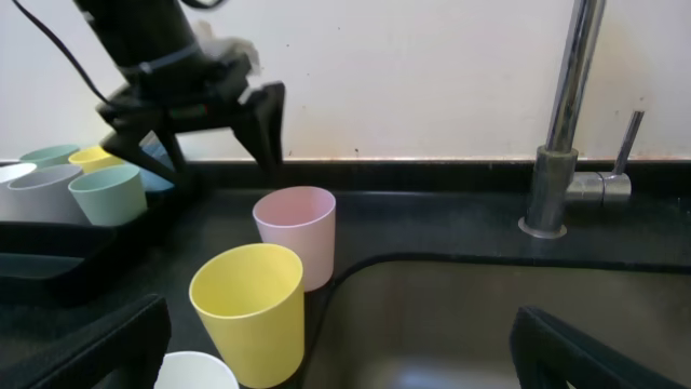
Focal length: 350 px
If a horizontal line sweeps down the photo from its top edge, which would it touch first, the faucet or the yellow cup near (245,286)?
the faucet
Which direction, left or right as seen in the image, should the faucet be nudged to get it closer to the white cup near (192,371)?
left
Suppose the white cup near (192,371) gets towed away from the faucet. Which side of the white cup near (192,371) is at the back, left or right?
right
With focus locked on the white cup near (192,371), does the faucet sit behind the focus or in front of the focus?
behind the focus
